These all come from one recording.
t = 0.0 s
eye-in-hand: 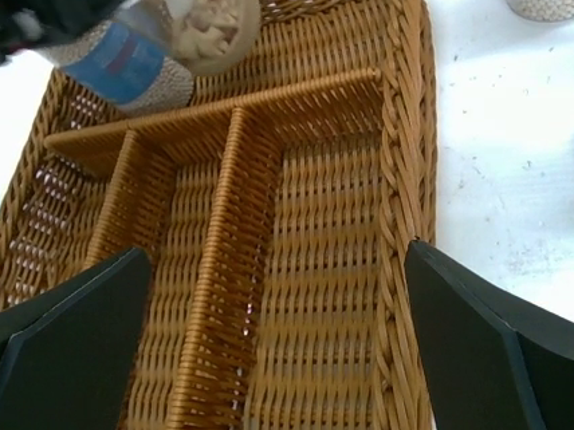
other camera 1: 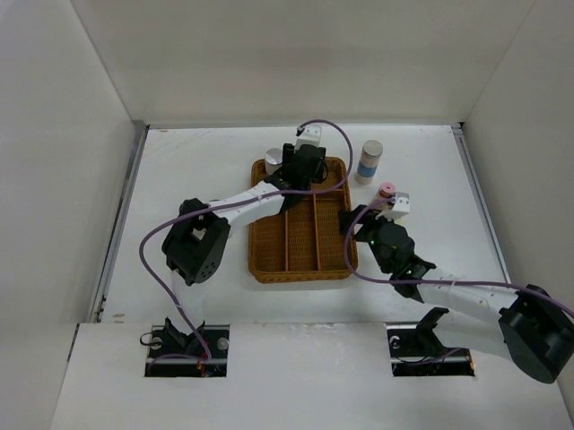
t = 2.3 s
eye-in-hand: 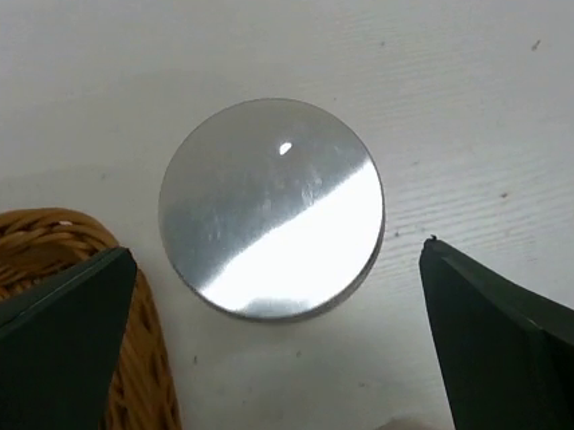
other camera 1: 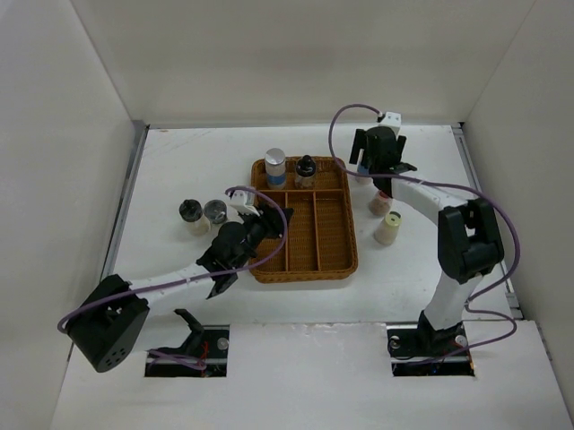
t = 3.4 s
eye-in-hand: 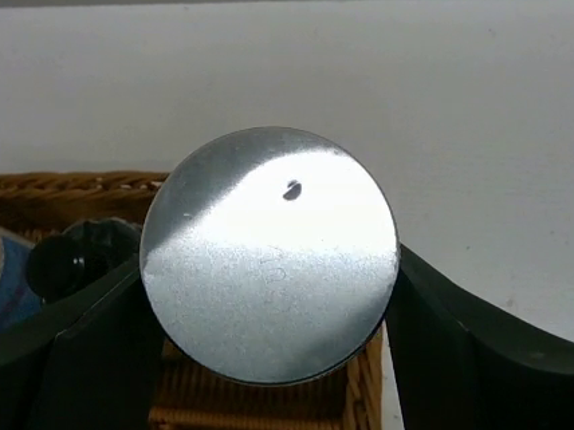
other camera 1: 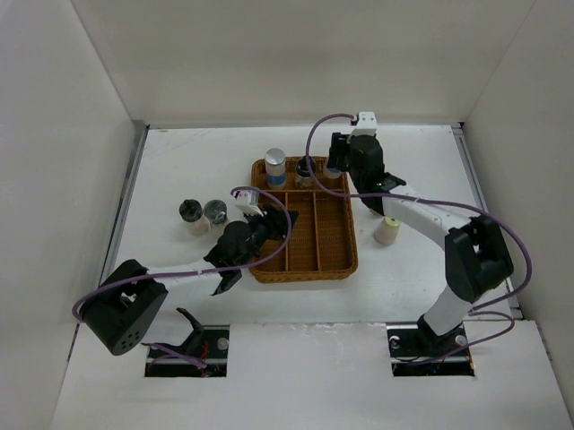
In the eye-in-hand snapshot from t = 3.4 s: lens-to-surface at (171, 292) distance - 4.5 inches
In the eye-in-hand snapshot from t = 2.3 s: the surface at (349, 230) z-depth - 5.1 inches
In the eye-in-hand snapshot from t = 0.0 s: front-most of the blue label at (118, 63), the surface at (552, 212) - the surface at (552, 212)
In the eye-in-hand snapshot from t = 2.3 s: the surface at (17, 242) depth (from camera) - 8.9 inches
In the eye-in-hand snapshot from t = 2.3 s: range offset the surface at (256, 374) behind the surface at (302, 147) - 5.4 inches
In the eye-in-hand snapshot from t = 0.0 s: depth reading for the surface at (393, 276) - 8.4 inches
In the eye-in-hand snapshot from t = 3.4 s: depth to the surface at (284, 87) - 15.7 inches
